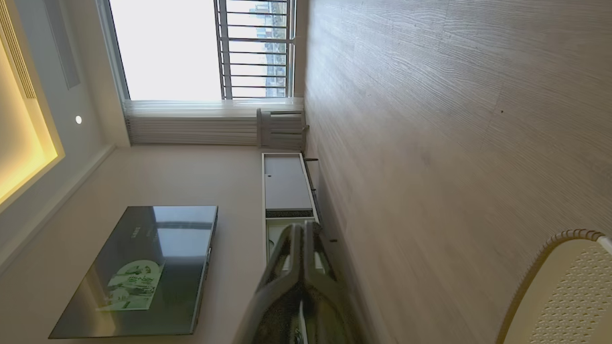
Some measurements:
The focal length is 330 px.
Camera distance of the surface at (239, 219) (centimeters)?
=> 262.0
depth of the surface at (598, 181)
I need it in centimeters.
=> 47.7
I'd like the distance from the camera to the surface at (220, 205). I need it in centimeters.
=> 279.5
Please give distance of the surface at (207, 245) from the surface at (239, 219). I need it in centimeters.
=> 42.3
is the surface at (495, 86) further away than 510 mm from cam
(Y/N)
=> Y
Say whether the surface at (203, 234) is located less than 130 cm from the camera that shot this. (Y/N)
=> N
